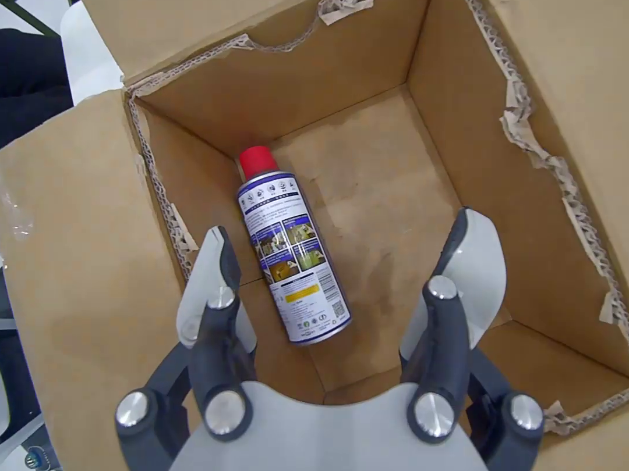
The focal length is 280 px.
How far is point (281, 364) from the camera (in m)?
0.23
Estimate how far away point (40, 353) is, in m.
0.16
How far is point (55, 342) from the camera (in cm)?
15.7
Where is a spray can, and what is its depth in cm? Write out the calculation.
Position in the image: (293, 257)
Endpoints: (249, 148), (325, 339)
Size in pixels = √((325 - 249)² + (339 - 148)²) = 206 px
True size ≈ 19.4 cm
Distance from the camera = focal length × true size / size in pixels = 280 × 19.4 / 206 = 26.4 cm
